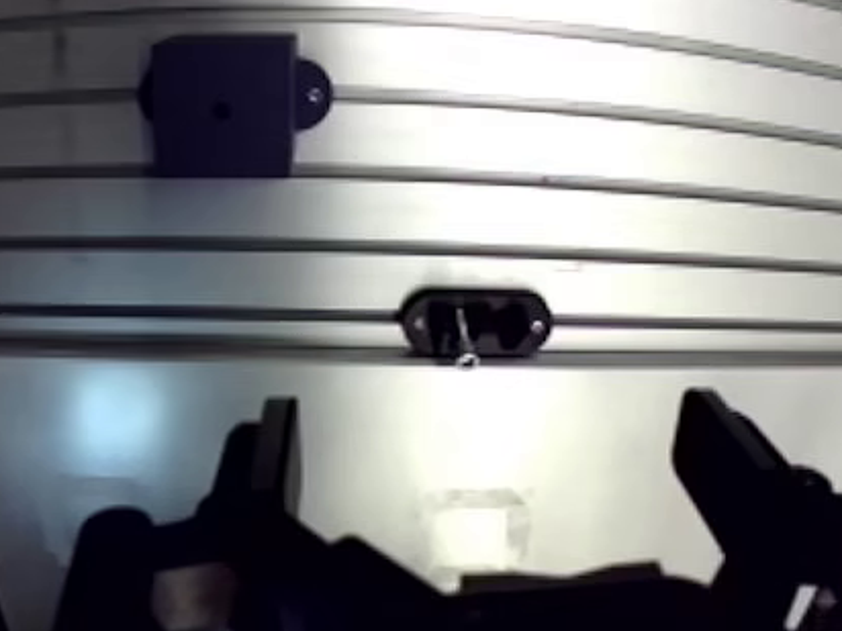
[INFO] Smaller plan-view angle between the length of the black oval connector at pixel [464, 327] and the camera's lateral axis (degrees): 2
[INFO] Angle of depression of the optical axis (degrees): 66
